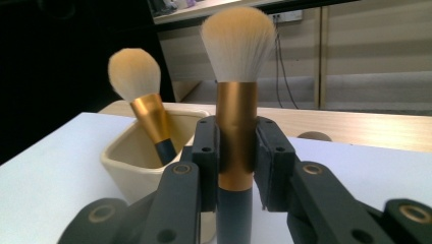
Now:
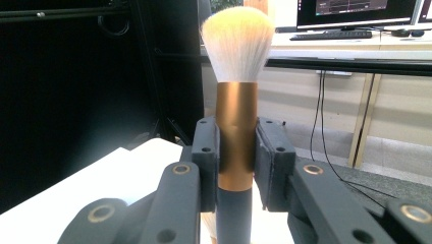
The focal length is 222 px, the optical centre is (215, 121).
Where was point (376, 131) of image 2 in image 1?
[333, 70]
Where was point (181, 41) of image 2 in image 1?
[132, 14]
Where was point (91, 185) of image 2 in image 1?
[56, 144]
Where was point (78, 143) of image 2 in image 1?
hidden
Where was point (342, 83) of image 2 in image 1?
[296, 30]
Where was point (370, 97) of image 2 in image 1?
[322, 37]
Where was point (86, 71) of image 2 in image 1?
[39, 62]
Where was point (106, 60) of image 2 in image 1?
[58, 47]
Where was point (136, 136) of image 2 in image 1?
hidden
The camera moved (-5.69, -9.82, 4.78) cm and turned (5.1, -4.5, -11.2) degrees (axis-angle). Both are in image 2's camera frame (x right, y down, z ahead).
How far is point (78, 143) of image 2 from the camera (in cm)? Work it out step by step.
In image 1: hidden, so can't triangulate
Depth ≈ 124.6 cm
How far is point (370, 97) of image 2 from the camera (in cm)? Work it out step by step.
In image 1: (322, 37)
Lens distortion: small
With the camera's turn undone = (322, 37) rotated by (-5.1, 4.5, 11.2) degrees = (354, 80)
Shift in y = 80 − 97 = -17 px
Pixels from centre = 80 − 121 = -41 px
Depth = (focal length × move down − pixels from centre × move ahead) / shift = (222 × (-9.82) − (-41) × 4.78) / (-17) = (-2180.04 − (-195.98)) / (-17) = -1984.06 / (-17) = 116.7 cm
